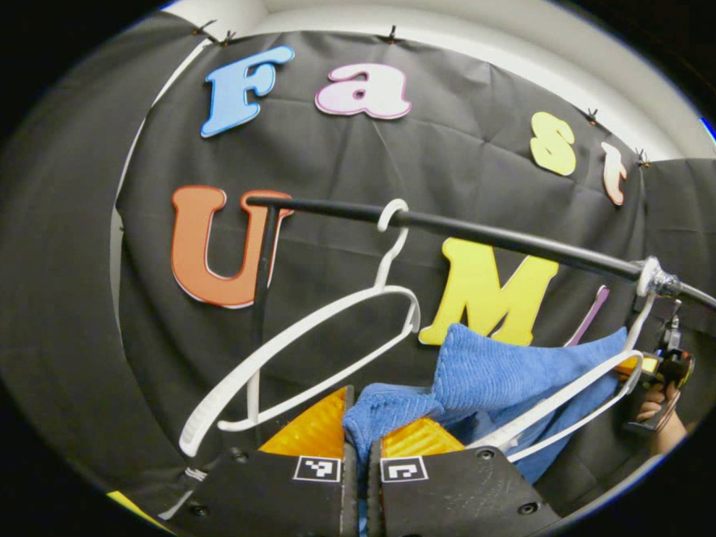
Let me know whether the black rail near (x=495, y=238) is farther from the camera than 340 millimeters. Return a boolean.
False
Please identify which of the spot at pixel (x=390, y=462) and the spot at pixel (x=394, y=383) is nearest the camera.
The spot at pixel (x=390, y=462), by the look of it.
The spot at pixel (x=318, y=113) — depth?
It's roughly 481 millimeters from the lens.
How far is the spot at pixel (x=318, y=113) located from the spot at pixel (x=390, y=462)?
It comes to 635 millimeters.
